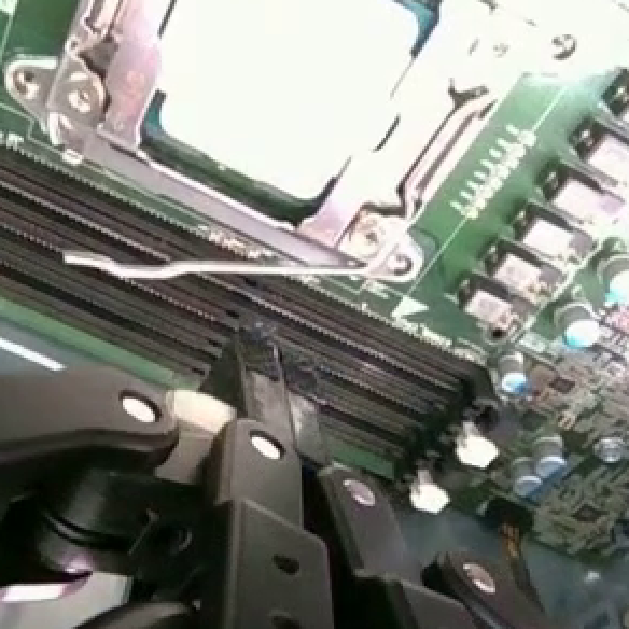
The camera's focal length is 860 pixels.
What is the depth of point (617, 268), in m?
0.192
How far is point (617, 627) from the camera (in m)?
0.217
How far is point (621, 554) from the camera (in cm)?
25.6
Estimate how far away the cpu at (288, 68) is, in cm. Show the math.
Real size ≈ 4.5 cm
Opposite edges: (175, 12), (381, 115)
Apparent size = √((381 - 175)² + (115 - 12)²) = 230 px
Distance from the camera = focal length × real size / apparent size = 860 × 4.5 / 230 = 16.8 cm
